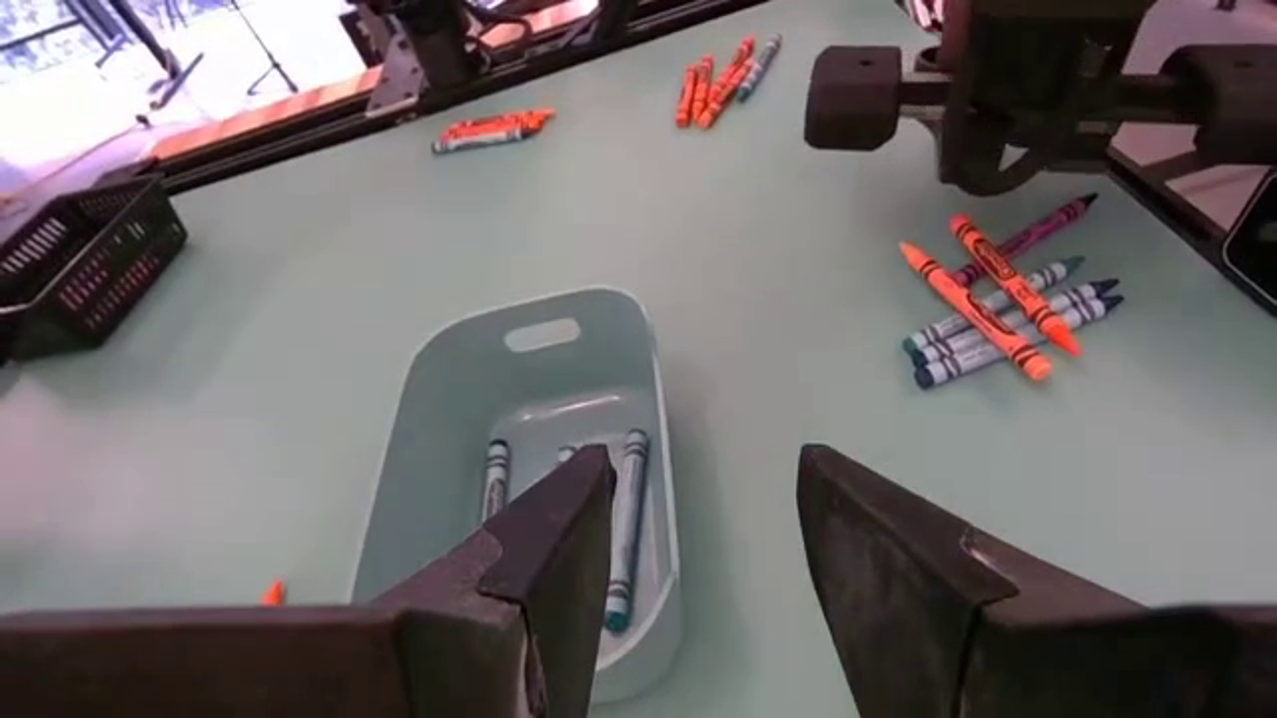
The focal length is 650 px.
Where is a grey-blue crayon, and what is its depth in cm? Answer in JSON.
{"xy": [631, 481], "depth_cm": 26.3}
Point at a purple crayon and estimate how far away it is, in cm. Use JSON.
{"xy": [1070, 212], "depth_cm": 30.9}
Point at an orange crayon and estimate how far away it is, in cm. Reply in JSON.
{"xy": [1034, 365], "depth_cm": 25.2}
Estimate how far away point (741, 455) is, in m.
0.271
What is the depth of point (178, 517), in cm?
32.2
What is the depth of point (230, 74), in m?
3.275
